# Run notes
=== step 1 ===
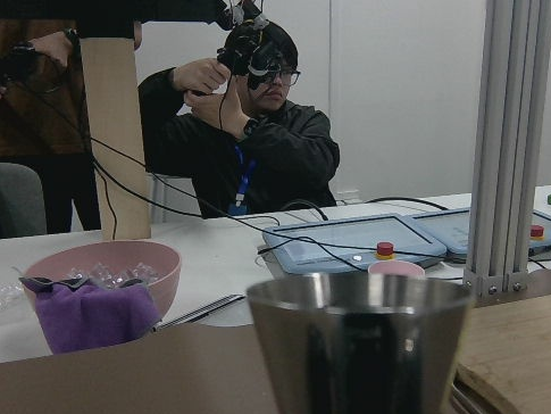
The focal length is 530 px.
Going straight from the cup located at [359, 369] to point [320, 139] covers 1.281 m.
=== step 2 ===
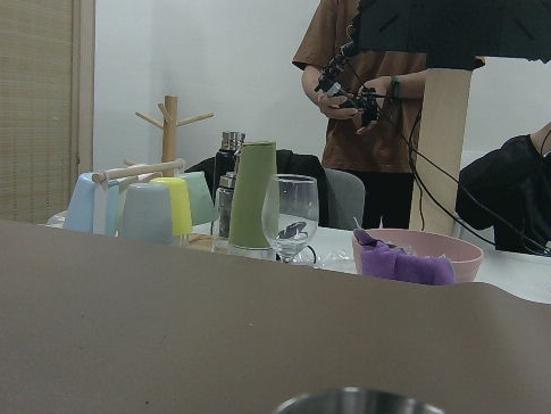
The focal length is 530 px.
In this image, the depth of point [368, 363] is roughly 0.389 m.
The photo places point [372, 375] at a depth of 0.370 m.
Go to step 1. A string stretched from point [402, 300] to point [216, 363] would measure 0.332 m.
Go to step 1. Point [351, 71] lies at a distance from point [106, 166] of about 1.755 m.
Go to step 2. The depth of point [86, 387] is 0.337 m.
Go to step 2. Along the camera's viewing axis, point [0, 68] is 1.650 m out.
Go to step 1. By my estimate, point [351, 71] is 2.544 m from the camera.
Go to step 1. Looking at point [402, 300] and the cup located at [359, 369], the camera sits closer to the cup located at [359, 369].
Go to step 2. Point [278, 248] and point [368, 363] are 0.313 m apart.
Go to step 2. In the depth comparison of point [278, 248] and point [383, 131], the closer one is point [278, 248].
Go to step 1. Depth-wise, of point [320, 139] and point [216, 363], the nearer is point [216, 363].
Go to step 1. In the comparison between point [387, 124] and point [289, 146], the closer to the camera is point [289, 146].
